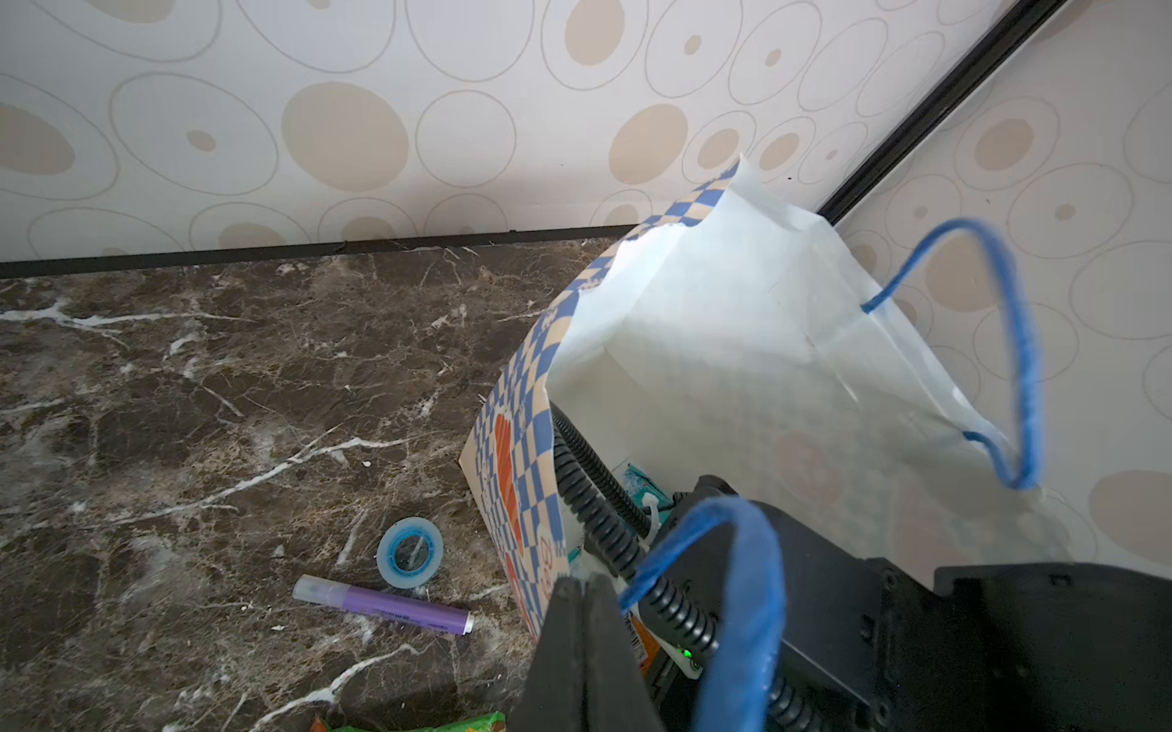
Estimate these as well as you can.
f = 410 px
(1) If the photo were flipped horizontally, which side would the tape roll be on, left or right?
Solution: right
(2) Which way should the camera pan to bring the tape roll to the centre of the view, right or left?
Solution: left
